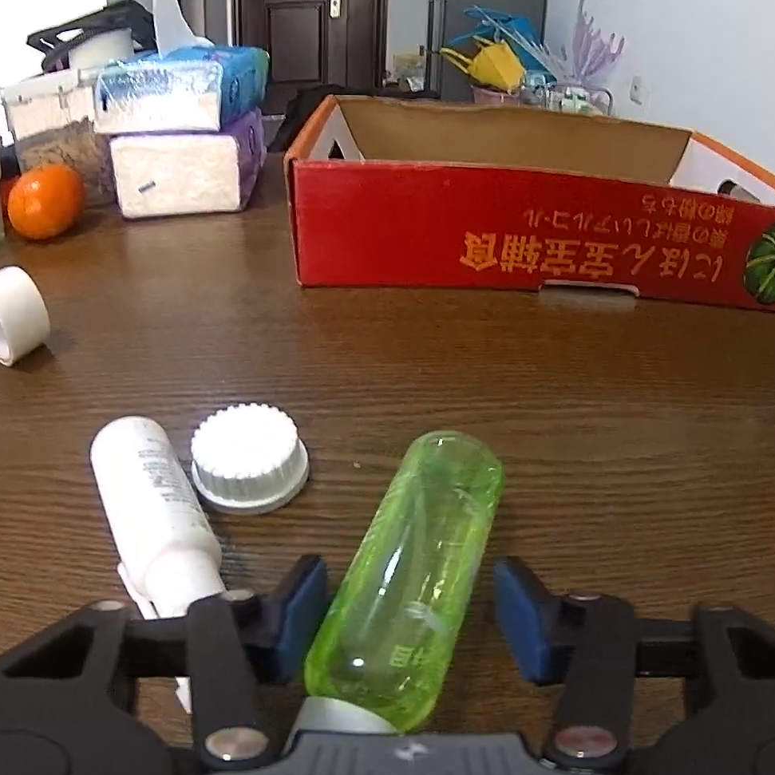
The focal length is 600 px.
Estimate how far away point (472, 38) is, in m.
2.233
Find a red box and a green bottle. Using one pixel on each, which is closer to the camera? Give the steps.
Red box: at (545, 235), depth ≈ 29.6 cm
Green bottle: at (409, 570), depth ≈ 13.4 cm
Compare the depths: 13.4 < 29.6
Answer: green bottle
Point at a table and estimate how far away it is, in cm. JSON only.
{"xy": [577, 410], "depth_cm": 24.2}
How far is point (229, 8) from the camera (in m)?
3.528
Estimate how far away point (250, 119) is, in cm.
43.3
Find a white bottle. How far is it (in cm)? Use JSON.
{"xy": [154, 498], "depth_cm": 15.9}
